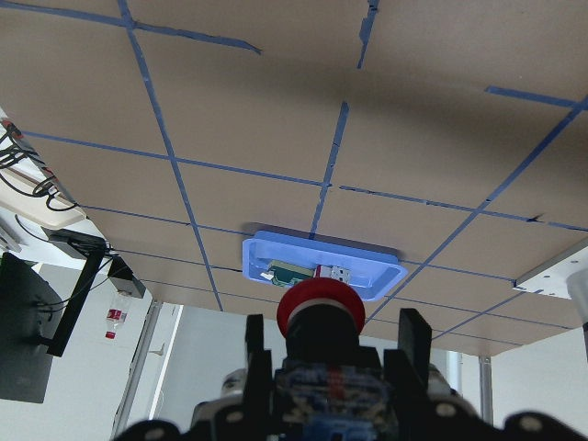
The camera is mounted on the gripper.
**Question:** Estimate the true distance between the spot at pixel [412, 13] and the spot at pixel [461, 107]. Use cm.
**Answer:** 13.4 cm.

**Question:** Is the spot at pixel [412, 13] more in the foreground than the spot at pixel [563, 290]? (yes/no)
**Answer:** Yes.

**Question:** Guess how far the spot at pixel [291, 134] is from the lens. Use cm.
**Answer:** 55.6 cm.

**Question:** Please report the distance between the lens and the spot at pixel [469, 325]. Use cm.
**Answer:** 121.6 cm.

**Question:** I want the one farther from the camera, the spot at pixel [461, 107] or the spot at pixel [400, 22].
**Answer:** The spot at pixel [461, 107].

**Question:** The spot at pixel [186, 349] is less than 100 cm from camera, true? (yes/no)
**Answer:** No.

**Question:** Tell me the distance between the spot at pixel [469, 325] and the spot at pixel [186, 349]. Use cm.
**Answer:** 152.6 cm.

